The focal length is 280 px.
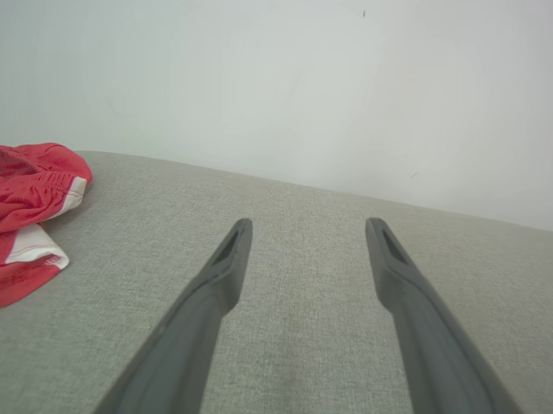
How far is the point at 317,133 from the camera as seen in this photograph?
20.45 inches

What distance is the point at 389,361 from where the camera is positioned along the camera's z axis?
0.173 metres

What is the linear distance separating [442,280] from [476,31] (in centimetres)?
43.4

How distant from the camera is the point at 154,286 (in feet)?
0.676

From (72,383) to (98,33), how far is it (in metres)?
0.527

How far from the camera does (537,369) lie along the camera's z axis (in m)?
0.177

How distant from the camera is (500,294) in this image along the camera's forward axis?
24.1cm

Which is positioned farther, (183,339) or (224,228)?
(224,228)

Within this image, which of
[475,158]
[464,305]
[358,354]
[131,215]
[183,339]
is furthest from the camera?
[475,158]

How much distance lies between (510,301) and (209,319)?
0.961 ft

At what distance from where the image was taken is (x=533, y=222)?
22.36 inches

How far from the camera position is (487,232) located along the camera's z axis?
365 millimetres

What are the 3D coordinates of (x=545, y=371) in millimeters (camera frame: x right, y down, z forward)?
(200, 123, 176)

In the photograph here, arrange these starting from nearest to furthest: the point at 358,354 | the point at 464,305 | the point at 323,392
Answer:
the point at 323,392 → the point at 358,354 → the point at 464,305

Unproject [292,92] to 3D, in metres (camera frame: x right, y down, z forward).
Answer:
(0.029, -0.198, 0.491)

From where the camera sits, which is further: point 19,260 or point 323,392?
point 19,260

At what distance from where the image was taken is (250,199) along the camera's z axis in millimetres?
333

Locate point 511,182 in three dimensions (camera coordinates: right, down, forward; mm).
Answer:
(491, -53, 533)

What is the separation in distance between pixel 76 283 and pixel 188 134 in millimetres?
388

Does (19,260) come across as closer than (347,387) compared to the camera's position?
No

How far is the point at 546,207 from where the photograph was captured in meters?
0.550

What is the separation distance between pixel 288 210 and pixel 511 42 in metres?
0.482

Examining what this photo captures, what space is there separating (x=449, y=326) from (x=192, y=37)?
0.533 metres
